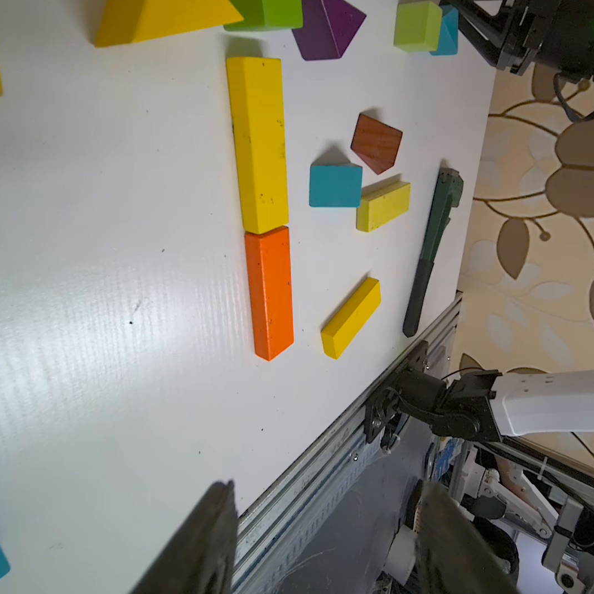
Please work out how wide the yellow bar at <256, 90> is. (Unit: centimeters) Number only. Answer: 3.0
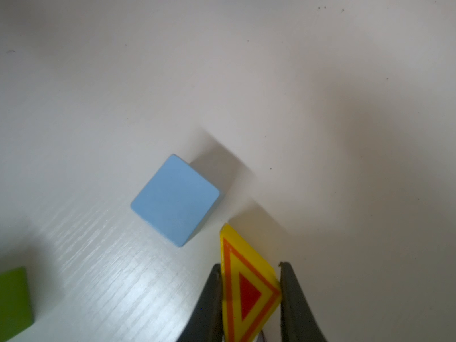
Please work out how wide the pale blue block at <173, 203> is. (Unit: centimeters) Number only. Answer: 3.2
